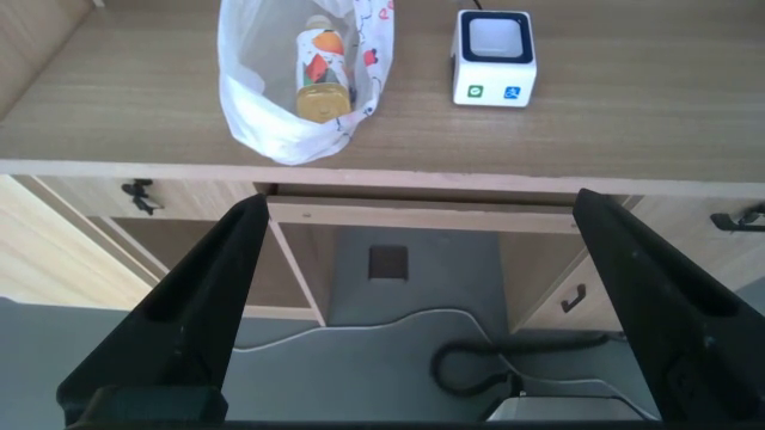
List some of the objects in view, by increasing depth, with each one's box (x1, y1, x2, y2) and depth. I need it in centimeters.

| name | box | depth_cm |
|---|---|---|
| bottle with orange label | [296, 16, 351, 123] | 44.3 |
| white square device | [452, 10, 537, 108] | 48.0 |
| white plastic bag | [218, 0, 394, 165] | 51.0 |

